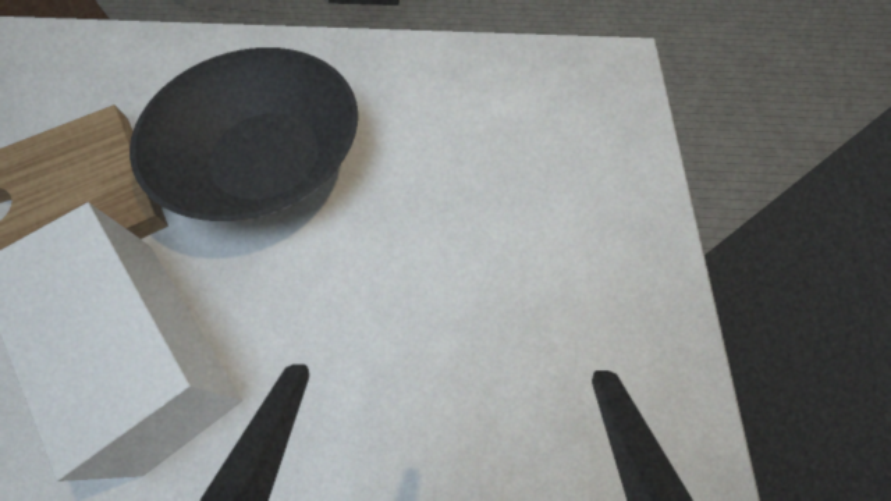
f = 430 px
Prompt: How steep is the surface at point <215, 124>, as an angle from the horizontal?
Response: 38°

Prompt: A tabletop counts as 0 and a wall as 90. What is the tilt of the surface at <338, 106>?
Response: 46°

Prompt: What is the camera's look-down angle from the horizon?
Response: 64°

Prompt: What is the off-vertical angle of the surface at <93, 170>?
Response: 90°

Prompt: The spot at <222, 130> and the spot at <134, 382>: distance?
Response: 16 cm

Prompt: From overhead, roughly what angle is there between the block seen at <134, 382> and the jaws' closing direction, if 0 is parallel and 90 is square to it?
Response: 49°

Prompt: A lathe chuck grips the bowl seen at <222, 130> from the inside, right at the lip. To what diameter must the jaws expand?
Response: 11 cm

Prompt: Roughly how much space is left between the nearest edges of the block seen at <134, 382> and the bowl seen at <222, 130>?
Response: 2 cm

